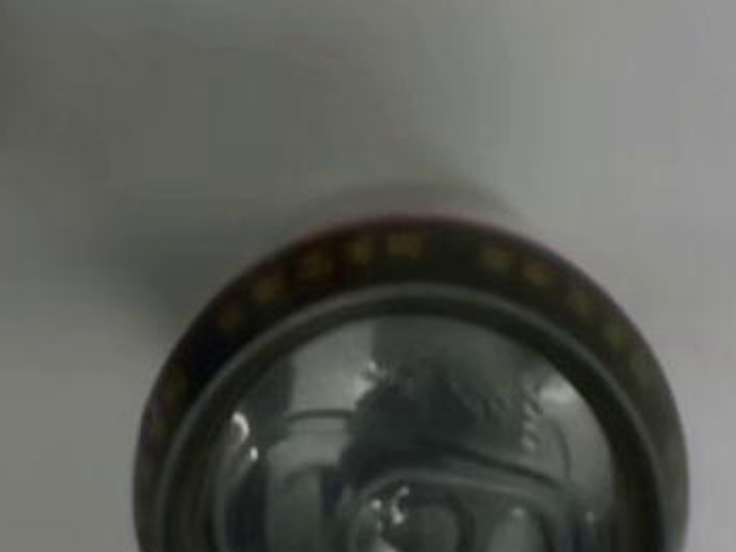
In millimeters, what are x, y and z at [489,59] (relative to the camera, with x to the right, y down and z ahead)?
(23, -41, 240)

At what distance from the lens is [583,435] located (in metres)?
0.128

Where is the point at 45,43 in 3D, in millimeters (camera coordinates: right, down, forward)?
(-60, -44, 242)

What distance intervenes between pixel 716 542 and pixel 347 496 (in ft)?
0.461

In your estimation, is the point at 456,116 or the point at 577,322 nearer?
the point at 577,322

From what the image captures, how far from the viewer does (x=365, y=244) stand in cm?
13.4

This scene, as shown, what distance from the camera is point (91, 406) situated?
0.248 metres

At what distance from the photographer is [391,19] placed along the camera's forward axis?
0.240m

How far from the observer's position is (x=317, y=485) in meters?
0.131

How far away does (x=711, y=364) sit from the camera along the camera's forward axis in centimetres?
24.4

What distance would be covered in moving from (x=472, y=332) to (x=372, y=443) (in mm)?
15

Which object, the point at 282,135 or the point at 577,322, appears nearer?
the point at 577,322

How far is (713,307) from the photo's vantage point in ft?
0.797

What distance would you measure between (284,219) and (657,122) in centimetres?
7.4

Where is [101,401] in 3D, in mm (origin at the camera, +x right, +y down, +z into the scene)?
(-52, 25, 248)

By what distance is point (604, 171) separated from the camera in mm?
241

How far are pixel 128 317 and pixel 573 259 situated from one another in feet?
0.285

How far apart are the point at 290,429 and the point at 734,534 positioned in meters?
0.146

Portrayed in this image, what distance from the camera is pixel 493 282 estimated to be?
0.131m

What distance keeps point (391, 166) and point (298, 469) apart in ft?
0.391

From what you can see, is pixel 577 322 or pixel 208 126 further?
pixel 208 126
